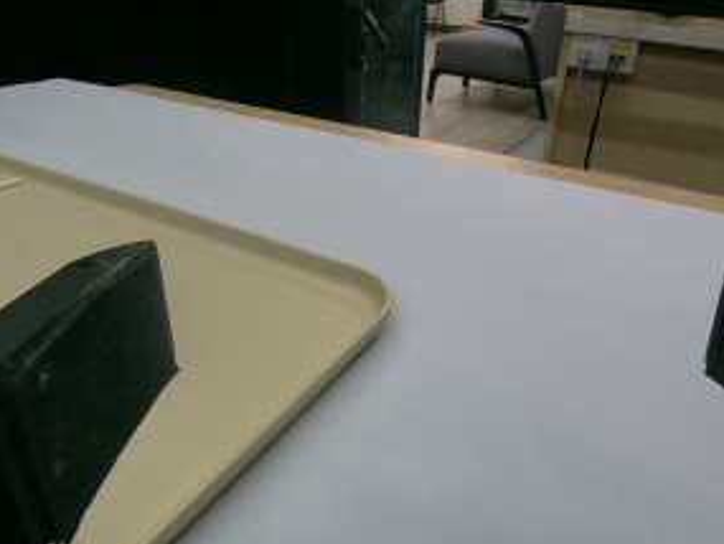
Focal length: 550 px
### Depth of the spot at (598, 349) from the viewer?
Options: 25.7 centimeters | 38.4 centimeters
25.7 centimeters

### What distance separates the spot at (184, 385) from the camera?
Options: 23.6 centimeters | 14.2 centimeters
23.6 centimeters

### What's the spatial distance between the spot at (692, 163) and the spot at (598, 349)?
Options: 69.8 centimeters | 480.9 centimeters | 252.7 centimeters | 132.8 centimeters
132.8 centimeters

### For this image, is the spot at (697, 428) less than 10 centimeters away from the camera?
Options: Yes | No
No

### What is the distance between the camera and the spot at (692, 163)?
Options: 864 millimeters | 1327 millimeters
1327 millimeters

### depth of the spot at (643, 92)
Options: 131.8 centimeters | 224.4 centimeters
131.8 centimeters

